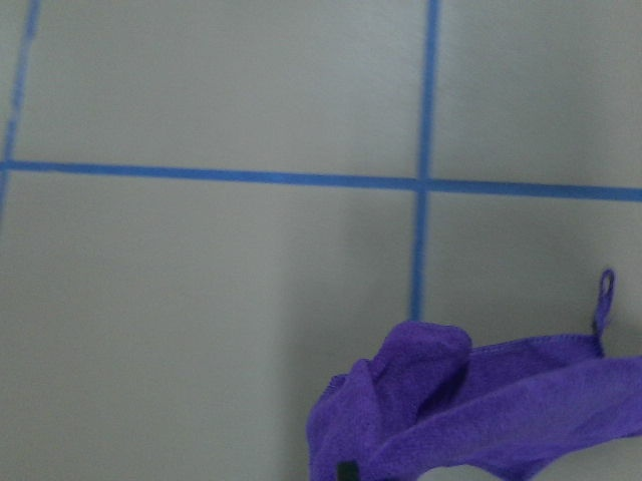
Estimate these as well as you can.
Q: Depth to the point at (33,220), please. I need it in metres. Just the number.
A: 0.442
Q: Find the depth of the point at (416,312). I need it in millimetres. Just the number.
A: 356
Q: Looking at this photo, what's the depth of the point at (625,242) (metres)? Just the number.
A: 0.331
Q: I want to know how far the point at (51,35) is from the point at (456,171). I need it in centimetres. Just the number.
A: 42.3
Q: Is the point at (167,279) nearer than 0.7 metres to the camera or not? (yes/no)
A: yes
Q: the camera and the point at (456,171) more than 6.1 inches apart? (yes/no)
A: yes
